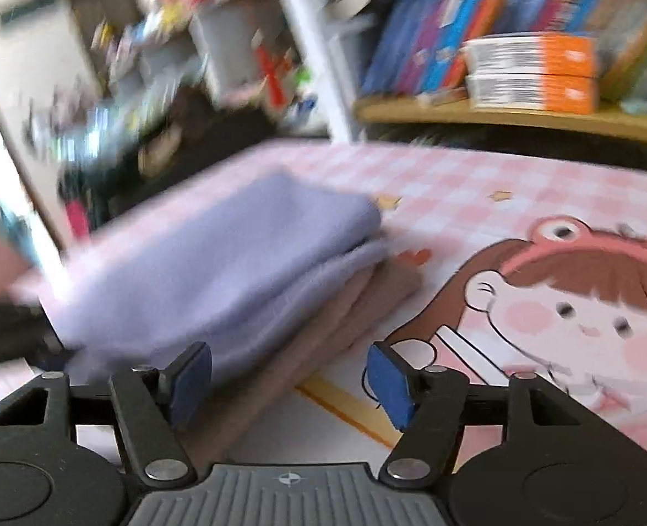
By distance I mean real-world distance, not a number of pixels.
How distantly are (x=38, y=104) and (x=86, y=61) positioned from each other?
419 mm

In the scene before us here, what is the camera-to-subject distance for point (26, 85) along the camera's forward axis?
1.89 meters

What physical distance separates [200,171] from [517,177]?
19.97 inches

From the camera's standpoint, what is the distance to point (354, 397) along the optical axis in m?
0.20

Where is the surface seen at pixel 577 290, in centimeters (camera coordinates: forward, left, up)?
(21.2, -15.3, -1.7)

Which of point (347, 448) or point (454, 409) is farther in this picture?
point (347, 448)

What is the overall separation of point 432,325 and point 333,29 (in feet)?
1.50

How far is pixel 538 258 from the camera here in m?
0.25

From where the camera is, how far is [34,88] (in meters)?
1.94

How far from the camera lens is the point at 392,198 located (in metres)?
0.38

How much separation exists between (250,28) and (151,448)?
3.294 feet

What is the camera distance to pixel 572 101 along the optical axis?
341mm

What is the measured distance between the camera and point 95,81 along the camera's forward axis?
2188 millimetres

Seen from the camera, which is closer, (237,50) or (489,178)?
(489,178)

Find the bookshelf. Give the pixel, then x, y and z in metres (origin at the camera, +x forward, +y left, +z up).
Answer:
(447,111), at (0.452, -0.151, 0.178)

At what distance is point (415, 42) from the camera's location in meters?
0.49

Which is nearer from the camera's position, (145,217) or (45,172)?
(145,217)

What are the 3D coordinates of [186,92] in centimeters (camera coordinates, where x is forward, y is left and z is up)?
(64.9, 23.6, 30.0)
